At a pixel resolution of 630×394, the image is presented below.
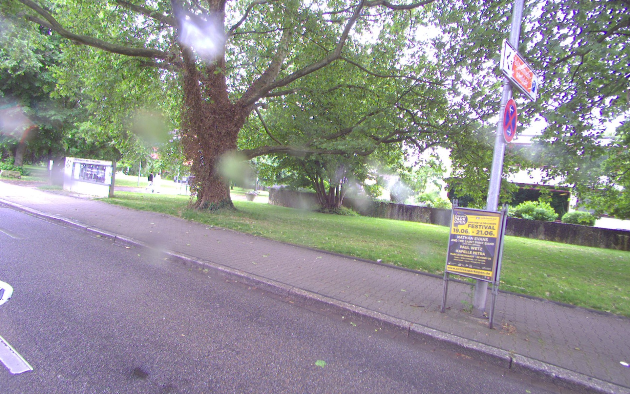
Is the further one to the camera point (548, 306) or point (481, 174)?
point (481, 174)

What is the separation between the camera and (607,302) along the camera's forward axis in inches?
232

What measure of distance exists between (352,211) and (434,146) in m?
11.7

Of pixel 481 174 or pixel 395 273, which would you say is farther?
pixel 481 174

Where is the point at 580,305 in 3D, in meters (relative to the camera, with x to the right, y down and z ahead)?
(4.69, 1.70, 5.76)

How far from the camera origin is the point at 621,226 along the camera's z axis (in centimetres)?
2477

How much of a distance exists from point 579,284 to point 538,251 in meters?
7.02

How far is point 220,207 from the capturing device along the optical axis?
13334 millimetres

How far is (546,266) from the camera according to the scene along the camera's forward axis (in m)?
9.88

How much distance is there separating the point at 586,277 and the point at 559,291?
273 cm

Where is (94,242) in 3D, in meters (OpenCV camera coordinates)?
(-5.21, 0.82, 7.62)

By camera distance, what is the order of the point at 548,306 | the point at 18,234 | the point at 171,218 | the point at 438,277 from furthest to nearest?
the point at 171,218, the point at 18,234, the point at 438,277, the point at 548,306

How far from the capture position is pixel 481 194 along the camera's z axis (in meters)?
17.7

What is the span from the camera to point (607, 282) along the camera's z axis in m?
7.84

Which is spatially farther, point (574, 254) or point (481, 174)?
point (481, 174)

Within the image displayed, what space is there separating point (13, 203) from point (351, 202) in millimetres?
20966

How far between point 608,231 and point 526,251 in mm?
12904

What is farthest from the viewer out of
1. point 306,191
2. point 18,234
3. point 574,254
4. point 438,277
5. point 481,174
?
point 306,191

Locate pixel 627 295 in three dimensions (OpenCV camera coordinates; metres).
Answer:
(6.26, 1.72, 6.52)

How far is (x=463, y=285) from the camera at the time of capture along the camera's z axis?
653cm

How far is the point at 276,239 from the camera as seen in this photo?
363 inches

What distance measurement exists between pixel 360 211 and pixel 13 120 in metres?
30.1

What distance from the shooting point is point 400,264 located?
24.7 feet
